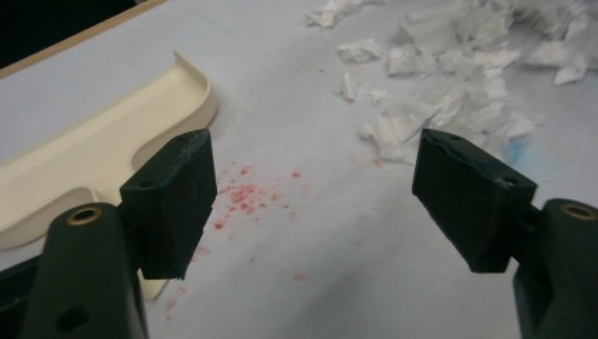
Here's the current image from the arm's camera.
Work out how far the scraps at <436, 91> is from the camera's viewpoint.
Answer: 19.2 cm
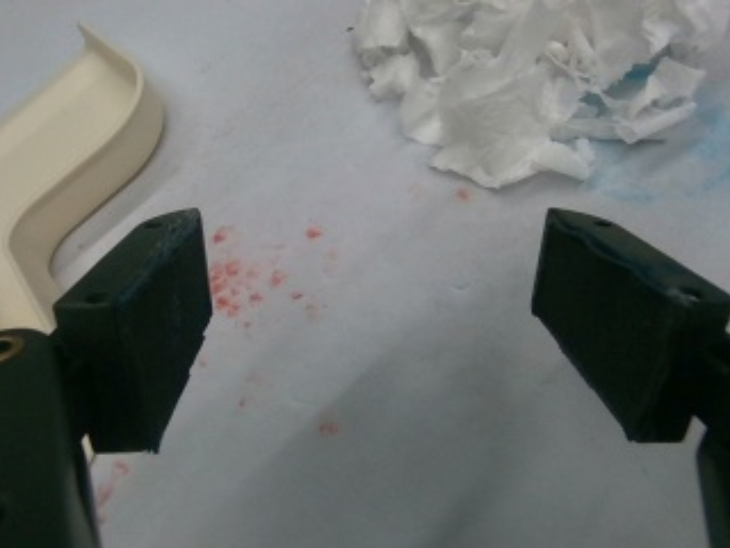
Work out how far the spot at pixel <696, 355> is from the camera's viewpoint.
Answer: 7.2 cm
